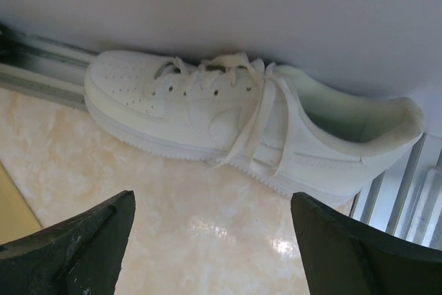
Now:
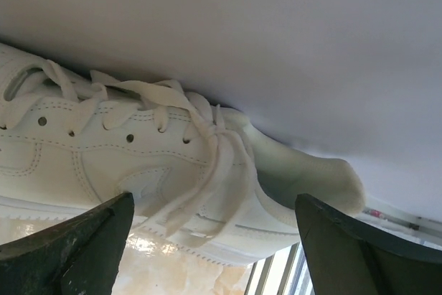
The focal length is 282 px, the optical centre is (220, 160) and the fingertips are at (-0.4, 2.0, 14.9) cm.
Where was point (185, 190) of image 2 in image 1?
[248, 121]
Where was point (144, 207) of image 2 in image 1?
[230, 140]
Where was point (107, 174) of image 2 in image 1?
[205, 118]
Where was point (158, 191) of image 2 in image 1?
[235, 126]
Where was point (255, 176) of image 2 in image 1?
[299, 108]
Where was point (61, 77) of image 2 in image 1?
[180, 64]
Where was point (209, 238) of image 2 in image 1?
[276, 168]
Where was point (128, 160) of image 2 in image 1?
[216, 107]
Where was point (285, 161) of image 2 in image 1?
[350, 106]
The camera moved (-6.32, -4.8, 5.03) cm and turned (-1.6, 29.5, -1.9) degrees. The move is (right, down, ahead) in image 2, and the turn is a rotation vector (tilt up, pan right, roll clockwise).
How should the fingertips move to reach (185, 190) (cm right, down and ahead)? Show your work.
In image 1: (248, 121)
Lens distortion: small
Without the rotation = (248, 121) rotated by (1.6, -29.5, 1.9) degrees = (97, 107)
Shift in x = 97 - 185 = -88 px
Pixels from centre = 97 - 220 = -123 px
Depth = (focal length * move right - pixels from centre * move ahead) / shift = (282 * (-6.32) - (-123) * 5.03) / (-88) = (-1782.24 - (-618.69)) / (-88) = -1163.55 / (-88) = 13.2 cm
Right of the camera = (x - centre x) * depth / focal length = (185 - 220) * 13.2 / 282 = -1.6 cm
Down from the camera = (y - centre y) * depth / focal length = (190 - 160) * 13.2 / 282 = 1.4 cm
From the fingertips = (right, down, depth) - fingertips = (-1.6, 1.4, 13.2) - (-0.4, 2.0, 14.9) = (-1.2, -0.6, -1.7) cm
Between the fingers? maybe
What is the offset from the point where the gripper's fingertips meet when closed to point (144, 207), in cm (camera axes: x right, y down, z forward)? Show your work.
In image 1: (230, 140)
Lens distortion: small
Without the rotation = (230, 140) rotated by (1.6, -29.5, 1.9) degrees = (74, 127)
Shift in y = 127 - 207 = -80 px
Pixels from centre = 127 - 160 = -33 px
Depth = (focal length * move down - pixels from centre * move ahead) / shift = (282 * (-4.8) - (-33) * 5.03) / (-80) = (-1353.6 - (-165.99)) / (-80) = -1187.61 / (-80) = 14.8 cm
Right of the camera = (x - centre x) * depth / focal length = (144 - 220) * 14.8 / 282 = -4.0 cm
Down from the camera = (y - centre y) * depth / focal length = (207 - 160) * 14.8 / 282 = 2.5 cm
From the fingertips = (right, down, depth) - fingertips = (-4.0, 2.5, 14.8) - (-0.4, 2.0, 14.9) = (-3.6, 0.5, -0.1) cm
Between the fingers? maybe
